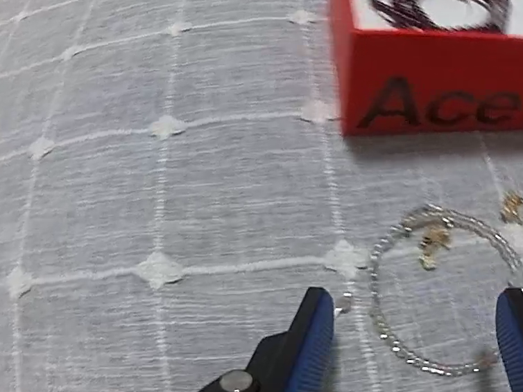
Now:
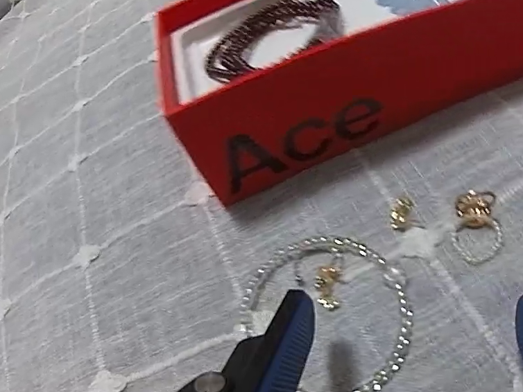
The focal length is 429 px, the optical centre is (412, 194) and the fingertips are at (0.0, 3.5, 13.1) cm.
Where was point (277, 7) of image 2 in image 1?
out of view
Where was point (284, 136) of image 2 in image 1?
[437, 96]
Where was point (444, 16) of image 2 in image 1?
out of view
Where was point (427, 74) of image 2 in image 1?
out of view
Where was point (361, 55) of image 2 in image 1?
out of view
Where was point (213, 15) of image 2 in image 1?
out of view
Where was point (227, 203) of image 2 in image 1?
[349, 133]
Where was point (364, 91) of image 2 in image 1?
[516, 88]
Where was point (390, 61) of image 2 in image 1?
out of view
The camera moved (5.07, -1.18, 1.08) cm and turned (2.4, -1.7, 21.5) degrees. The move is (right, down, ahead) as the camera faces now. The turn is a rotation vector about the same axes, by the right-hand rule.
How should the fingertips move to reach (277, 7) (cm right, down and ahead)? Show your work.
In image 1: out of view, so can't triangulate
Estimated depth ≈ 18.9 cm
Right of the camera ≈ -6.6 cm
Down from the camera ≈ -9.2 cm
From the fingertips = (right, down, depth) - fingertips = (-6.6, -9.2, 18.9) - (0.0, 3.5, 13.1) = (-6.6, -12.7, 5.8) cm
Between the fingers? no
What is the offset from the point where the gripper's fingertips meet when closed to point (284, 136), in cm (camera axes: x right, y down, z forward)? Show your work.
In image 1: (437, 96)
Lens distortion: small
With the camera's turn undone = (437, 96) rotated by (-2.4, 1.7, -21.5) degrees = (415, 110)
Shift in x = 415 - 284 = 131 px
Pixels from centre = 415 - 412 = 3 px
Depth = (focal length * move right - pixels from centre * move ahead) / shift = (429 * 5.07 - 3 * 1.08) / 131 = (2175.03 - 3.24) / 131 = 2171.79 / 131 = 16.6 cm
Right of the camera ≈ -5.1 cm
Down from the camera ≈ -2.3 cm
From the fingertips = (right, down, depth) - fingertips = (-5.1, -2.3, 16.6) - (0.0, 3.5, 13.1) = (-5.1, -5.8, 3.5) cm
Between the fingers? no
